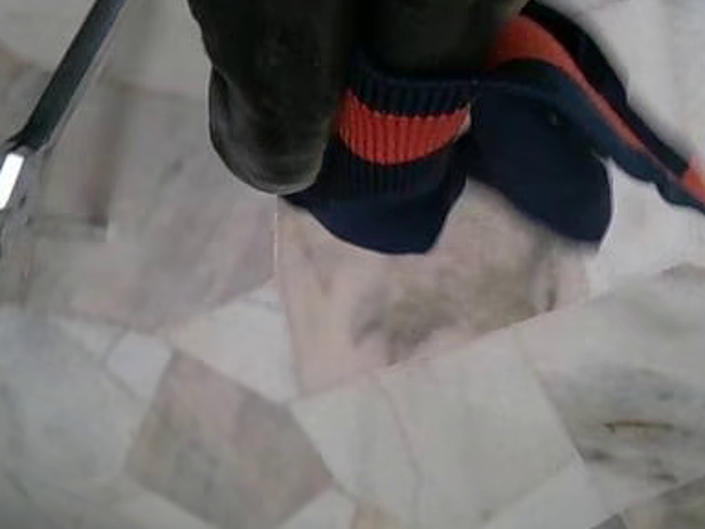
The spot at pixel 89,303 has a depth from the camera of 33.0 in.
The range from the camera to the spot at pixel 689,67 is 26.4 in.
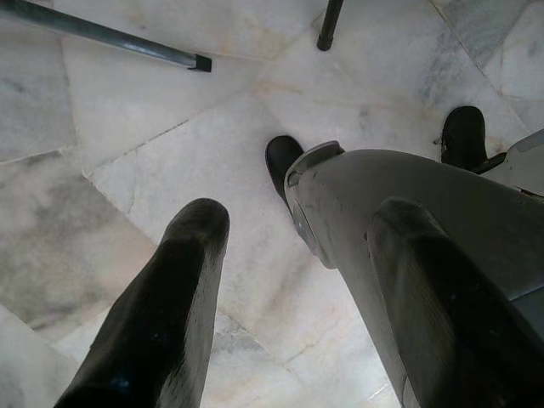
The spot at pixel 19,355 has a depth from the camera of 24.8 in.
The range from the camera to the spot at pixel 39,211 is 22.8 in.
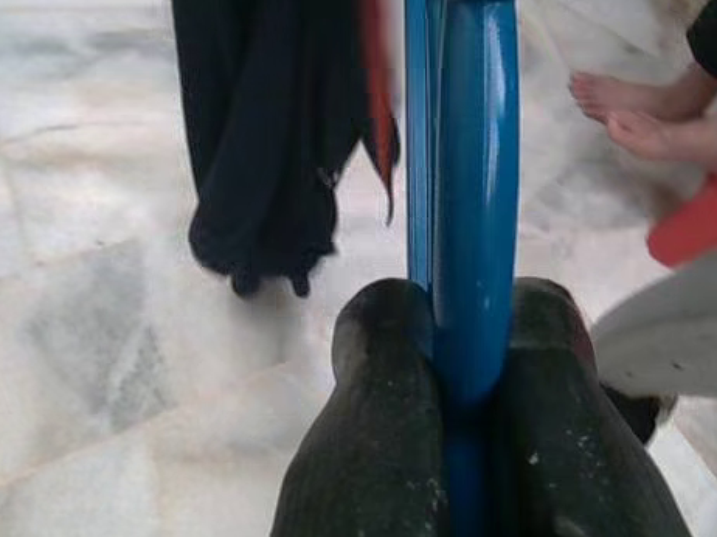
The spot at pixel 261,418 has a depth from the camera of 30.2 in.
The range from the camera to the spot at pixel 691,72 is 39.9 in.
